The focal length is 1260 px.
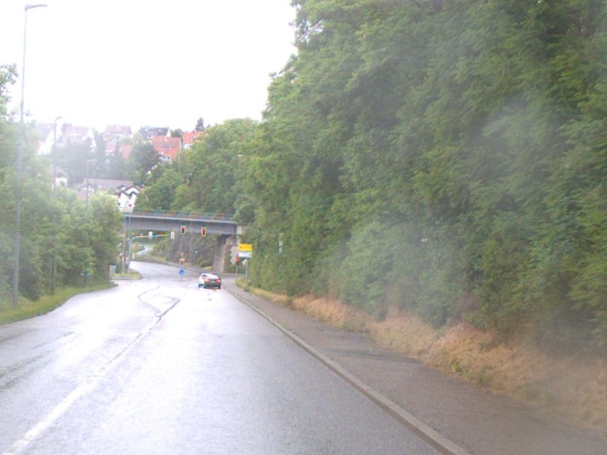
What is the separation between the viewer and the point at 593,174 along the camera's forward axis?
17533 mm

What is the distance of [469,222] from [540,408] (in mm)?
10236

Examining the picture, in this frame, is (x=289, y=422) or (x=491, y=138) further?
(x=491, y=138)

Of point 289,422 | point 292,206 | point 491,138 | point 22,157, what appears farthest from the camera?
point 292,206

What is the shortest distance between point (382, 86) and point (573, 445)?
2512 cm

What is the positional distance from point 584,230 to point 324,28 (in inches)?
744

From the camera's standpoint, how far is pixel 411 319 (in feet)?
106

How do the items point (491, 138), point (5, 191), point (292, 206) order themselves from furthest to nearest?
point (292, 206) > point (5, 191) > point (491, 138)

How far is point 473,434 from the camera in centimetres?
1221

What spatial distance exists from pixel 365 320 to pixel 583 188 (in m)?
20.7

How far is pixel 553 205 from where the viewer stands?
1971 centimetres

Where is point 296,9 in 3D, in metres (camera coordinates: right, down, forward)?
(-0.20, -5.54, 33.91)

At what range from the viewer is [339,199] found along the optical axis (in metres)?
49.9

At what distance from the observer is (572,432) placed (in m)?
13.4

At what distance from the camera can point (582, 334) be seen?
18.2 m

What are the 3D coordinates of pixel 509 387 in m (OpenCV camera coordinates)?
(3.03, 2.25, 18.56)

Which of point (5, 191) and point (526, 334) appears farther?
point (5, 191)

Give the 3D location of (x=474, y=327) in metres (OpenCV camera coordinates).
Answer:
(3.36, 1.88, 24.95)

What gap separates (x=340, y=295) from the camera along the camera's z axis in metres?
47.2

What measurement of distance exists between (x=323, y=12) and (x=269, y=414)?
59.8 ft

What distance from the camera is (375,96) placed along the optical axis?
121 ft

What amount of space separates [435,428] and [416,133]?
16.0m
